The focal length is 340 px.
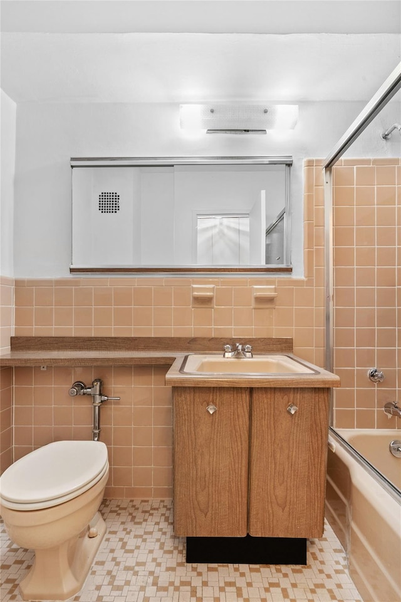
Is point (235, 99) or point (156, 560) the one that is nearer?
point (156, 560)

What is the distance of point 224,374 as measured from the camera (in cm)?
132

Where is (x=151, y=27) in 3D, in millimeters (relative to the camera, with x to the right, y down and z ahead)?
(-213, -1181, 1492)

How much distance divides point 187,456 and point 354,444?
0.83 meters

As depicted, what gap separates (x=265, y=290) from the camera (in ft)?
6.19

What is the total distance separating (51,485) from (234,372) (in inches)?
36.1

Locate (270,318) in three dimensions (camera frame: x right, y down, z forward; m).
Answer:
(0.38, 0.09, 1.89)

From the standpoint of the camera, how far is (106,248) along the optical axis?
1909mm

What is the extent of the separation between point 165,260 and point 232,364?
666mm

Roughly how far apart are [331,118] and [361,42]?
1.33 feet

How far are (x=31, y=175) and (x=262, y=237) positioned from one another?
1.34 meters

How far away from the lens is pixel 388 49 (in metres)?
1.57

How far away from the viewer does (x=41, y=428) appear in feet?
6.22

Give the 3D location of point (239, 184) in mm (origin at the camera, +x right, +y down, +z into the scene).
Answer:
(215, -641, 1890)

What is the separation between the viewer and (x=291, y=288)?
1891mm

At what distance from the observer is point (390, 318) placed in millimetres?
1585

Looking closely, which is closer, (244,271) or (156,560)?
(156,560)

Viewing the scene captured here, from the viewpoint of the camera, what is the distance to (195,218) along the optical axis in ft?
6.18

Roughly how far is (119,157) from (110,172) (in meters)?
0.10

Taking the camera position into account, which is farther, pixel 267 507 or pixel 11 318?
pixel 11 318

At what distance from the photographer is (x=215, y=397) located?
4.22 feet
